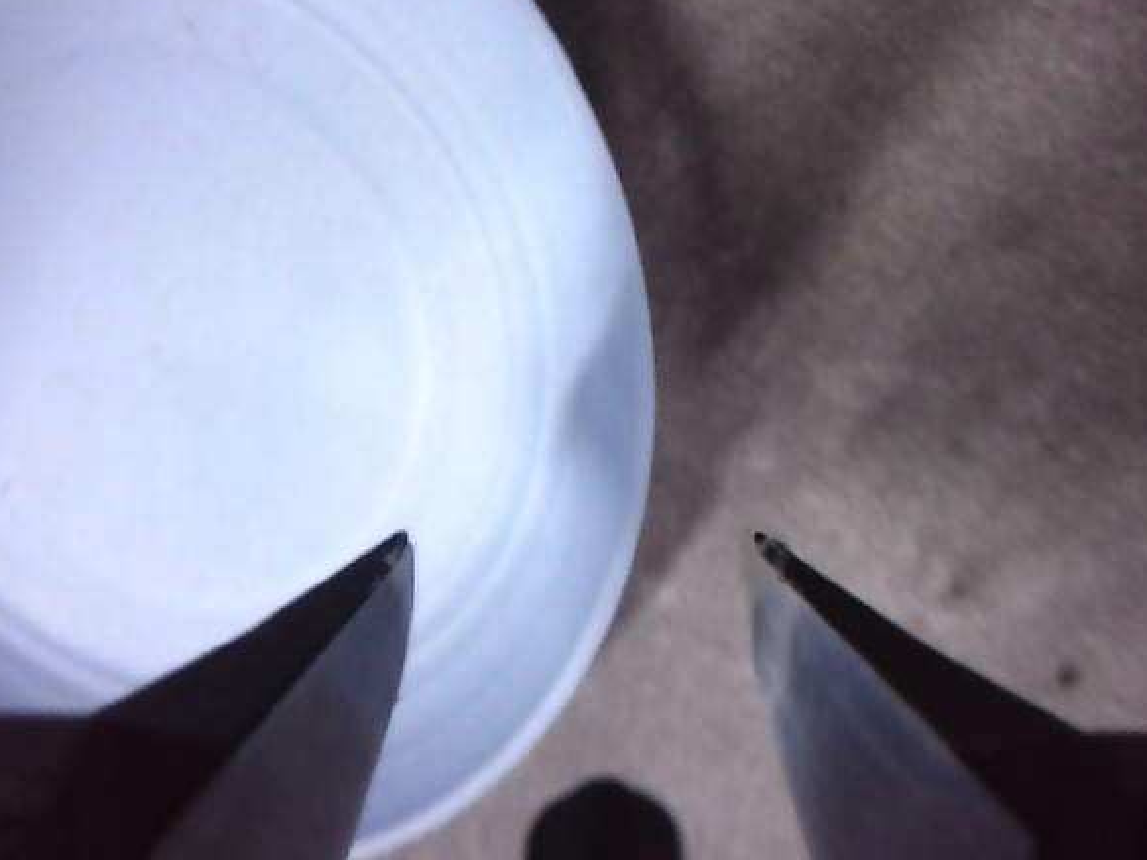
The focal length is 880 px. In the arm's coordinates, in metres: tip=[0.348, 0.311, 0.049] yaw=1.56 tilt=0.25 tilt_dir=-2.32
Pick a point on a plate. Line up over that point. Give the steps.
Plate: pixel (242, 311)
Going straight down, the gripper lands at: (608, 521)
Offset right in the picture ≈ -0.073 m
Offset up in the picture ≈ 0.031 m
Picture right, in the arm's axes = (cos(yaw), sin(yaw)) = (cos(1.56), sin(1.56)) = (0.011, 1.000)
Picture up, in the arm's axes = (-sin(yaw), cos(yaw)) = (-1.000, 0.011)
Move = offset right × picture right + offset up × picture up = -0.073 × (0.011, 1.000) + 0.031 × (-1.000, 0.011) = (-0.032, -0.073) m
Target = tip + move = (0.348, 0.311) + (-0.032, -0.073) = (0.316, 0.238) m
Distance to move = √((-0.032)² + (-0.073)²) = 0.080 m
Lined up before moving (within 0.02 m)? 0.080 ≥ 0.02, so no
